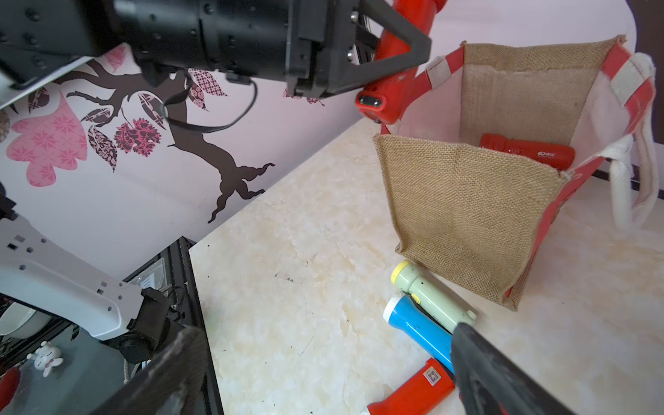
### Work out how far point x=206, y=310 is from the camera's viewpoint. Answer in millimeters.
~535 mm

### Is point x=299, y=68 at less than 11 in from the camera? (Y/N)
Y

